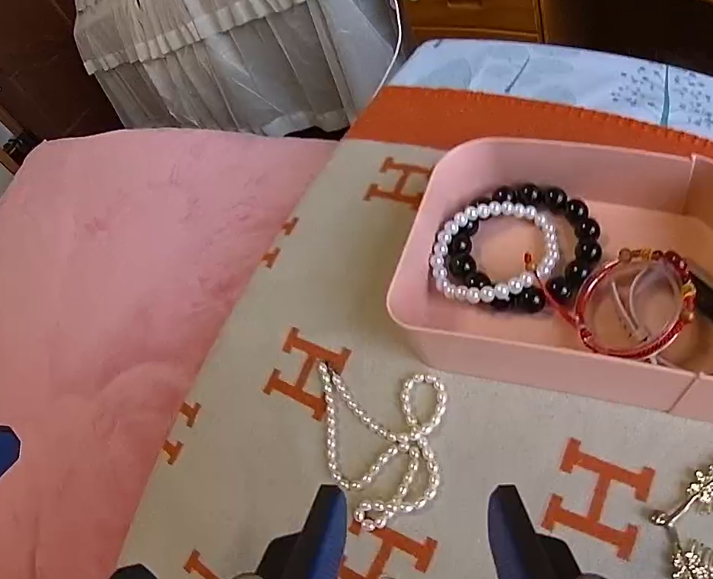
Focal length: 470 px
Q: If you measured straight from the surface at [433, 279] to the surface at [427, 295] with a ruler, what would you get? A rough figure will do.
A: 1 centimeter.
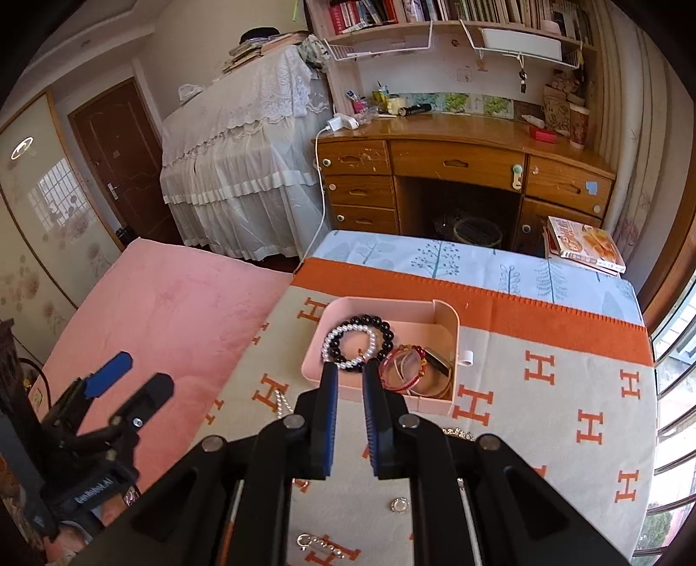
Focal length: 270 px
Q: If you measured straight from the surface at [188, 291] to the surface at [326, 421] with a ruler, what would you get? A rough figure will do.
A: 87 centimeters.
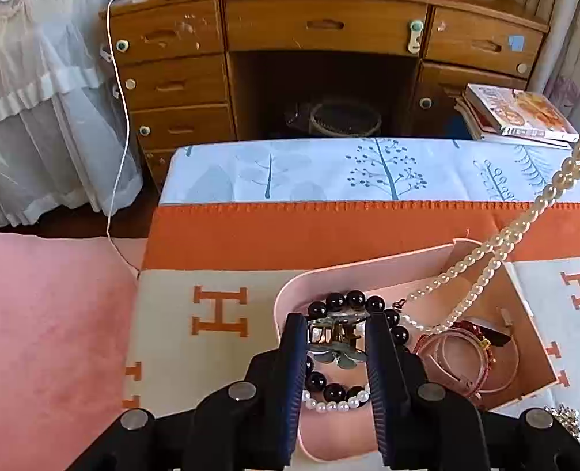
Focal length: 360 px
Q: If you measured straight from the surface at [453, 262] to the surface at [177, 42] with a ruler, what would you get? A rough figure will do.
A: 84 centimeters.
